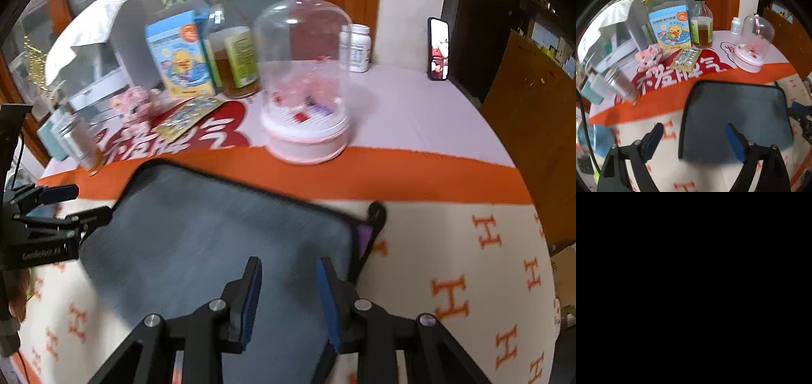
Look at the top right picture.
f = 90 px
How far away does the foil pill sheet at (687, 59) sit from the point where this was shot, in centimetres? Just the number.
26.7

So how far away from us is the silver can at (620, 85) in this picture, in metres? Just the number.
0.158

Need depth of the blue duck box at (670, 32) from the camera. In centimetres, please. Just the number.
23.5

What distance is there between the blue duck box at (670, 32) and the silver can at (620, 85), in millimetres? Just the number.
227

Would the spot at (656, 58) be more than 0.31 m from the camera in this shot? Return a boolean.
False

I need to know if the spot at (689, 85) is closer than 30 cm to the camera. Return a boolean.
True

